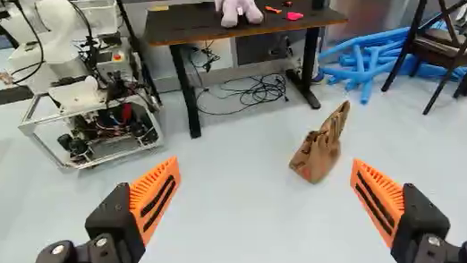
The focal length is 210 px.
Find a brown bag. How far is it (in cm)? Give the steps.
Pixel: (316, 156)
Endpoints: (303, 176), (349, 105)
Size in pixels = √((349 - 303)² + (176 - 105)²) = 85 px
True size ≈ 44.9 cm
Depth = focal length × true size / size in pixels = 210 × 44.9 / 85 = 110.9 cm
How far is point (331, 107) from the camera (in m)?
1.612
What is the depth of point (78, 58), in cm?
88.3
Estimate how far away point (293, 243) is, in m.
0.909
